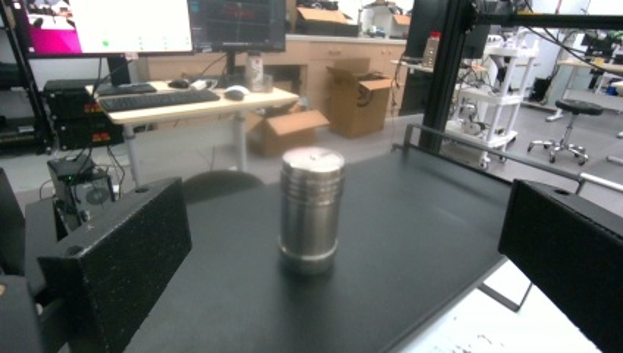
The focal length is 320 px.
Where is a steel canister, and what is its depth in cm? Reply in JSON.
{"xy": [310, 208], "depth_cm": 19.6}
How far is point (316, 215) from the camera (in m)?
0.198
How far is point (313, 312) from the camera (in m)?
0.190
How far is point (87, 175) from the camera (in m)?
1.316
